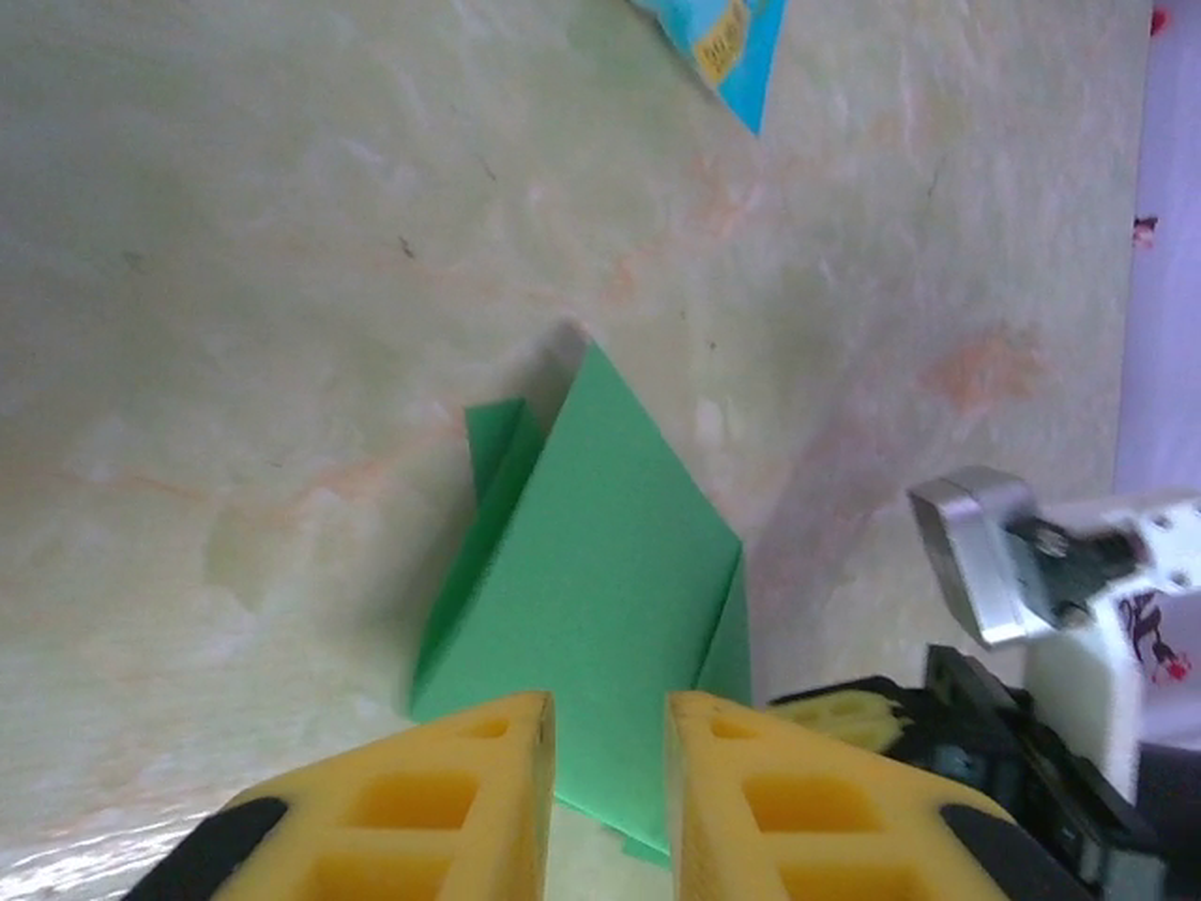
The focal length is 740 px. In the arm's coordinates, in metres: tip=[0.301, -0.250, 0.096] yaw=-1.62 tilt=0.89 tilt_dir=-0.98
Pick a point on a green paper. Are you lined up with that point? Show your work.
Green paper: at (603, 601)
Spot straight below the gripper: (334, 582)
Gap right in the image ≈ 0.068 m
Gap up in the image ≈ -0.013 m
Image right, in the arm's axes = (cos(yaw), sin(yaw)) = (cos(-1.62), sin(-1.62)) = (-0.049, -0.999)
Image up, in the arm's axes = (-sin(yaw), cos(yaw)) = (0.999, -0.049)
Move = gap right × image right + gap up × image up = 0.068 × (-0.049, -0.999) + (-0.013) × (0.999, -0.049) = (-0.016, -0.067) m
Target = tip + move = (0.301, -0.250) + (-0.016, -0.067) = (0.285, -0.317) m
Distance to move = √((-0.016)² + (-0.067)²) = 0.069 m
Lined up (within 0.02 m)? 0.069 ≥ 0.02, so no
